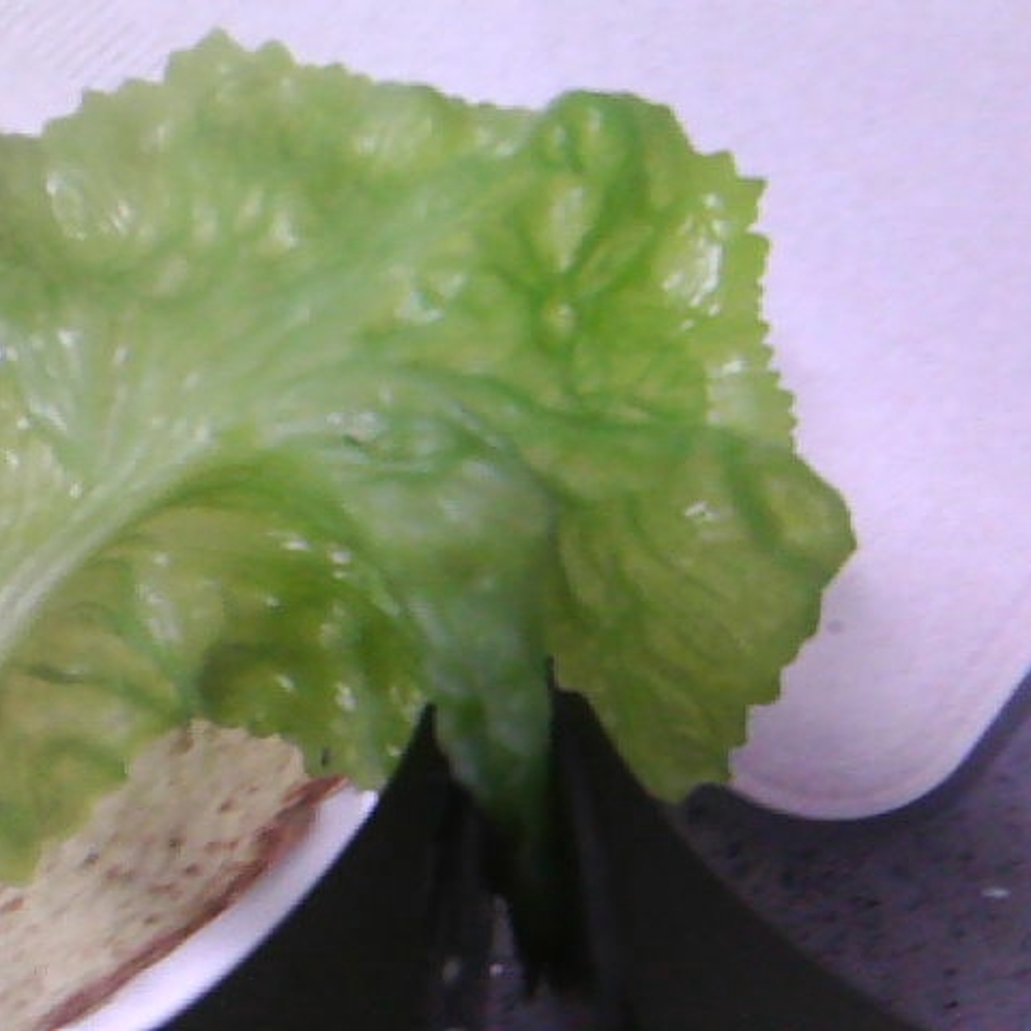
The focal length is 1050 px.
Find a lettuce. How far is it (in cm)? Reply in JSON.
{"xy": [379, 407], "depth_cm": 11.4}
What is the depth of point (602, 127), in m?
0.133
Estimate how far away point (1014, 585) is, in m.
0.229
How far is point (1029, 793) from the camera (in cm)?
22.8
